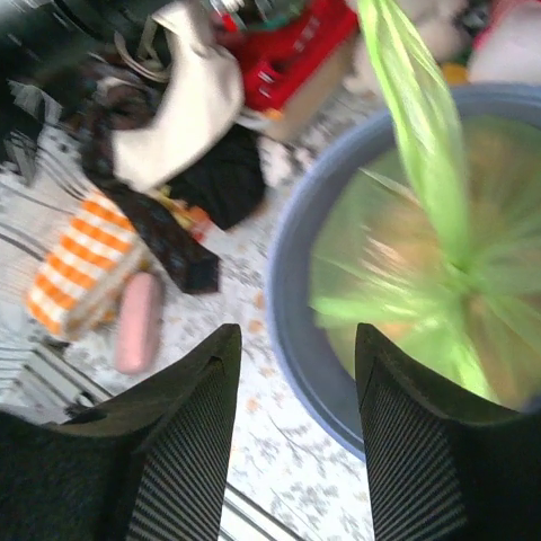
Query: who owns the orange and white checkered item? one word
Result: Unknown
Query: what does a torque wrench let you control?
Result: How tightly a fastener is turned
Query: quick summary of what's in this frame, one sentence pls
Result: Two black ridged gripper fingers are over a grey-blue round container holding a tied, see-through green plastic bag, with a jumble of fabric and other items on a speckled surface around it.
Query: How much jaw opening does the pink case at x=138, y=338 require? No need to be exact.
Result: roughly 7 cm
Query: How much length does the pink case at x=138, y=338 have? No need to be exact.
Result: roughly 16 cm
